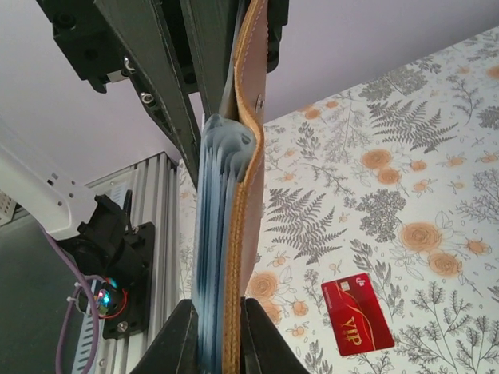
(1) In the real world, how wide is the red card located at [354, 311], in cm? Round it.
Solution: It measures about 5 cm.
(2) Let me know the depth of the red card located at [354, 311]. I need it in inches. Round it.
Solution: That's 15 in.
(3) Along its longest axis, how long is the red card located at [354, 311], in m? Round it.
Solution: Best guess, 0.08 m.
